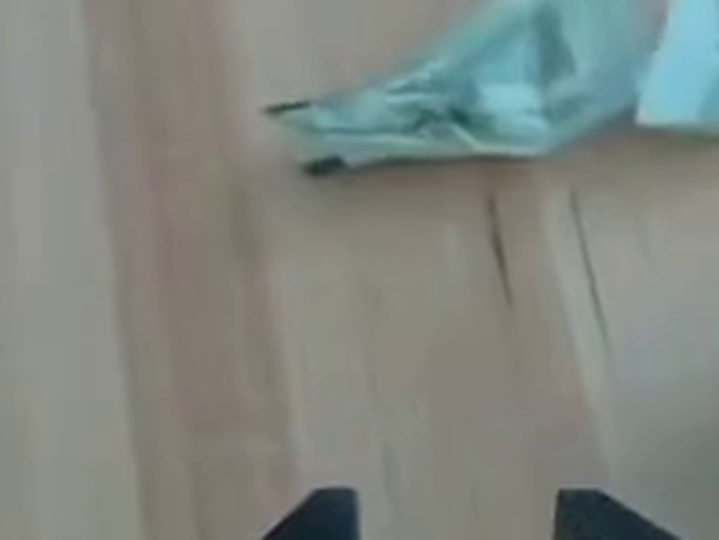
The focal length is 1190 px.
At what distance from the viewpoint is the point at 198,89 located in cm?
20.9

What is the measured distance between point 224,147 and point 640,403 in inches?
3.24

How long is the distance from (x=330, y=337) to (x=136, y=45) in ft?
0.231

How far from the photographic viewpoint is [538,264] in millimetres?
177

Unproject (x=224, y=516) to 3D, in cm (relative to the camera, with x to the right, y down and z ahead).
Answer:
(-2.0, 3.7, 17.6)

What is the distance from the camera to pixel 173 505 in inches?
7.06

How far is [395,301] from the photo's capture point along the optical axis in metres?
0.182

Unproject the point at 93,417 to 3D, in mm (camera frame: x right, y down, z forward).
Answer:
(-43, 24, 190)

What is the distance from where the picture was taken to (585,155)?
0.593 feet

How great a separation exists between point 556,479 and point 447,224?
44mm

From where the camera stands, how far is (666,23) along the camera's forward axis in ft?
0.594

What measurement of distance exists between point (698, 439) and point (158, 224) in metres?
0.094

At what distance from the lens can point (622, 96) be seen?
0.177 metres

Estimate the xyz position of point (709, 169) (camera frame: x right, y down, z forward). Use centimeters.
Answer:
(5.1, -1.4, 17.4)

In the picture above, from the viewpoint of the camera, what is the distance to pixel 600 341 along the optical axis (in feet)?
0.556

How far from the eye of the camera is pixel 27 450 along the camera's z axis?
7.50 inches
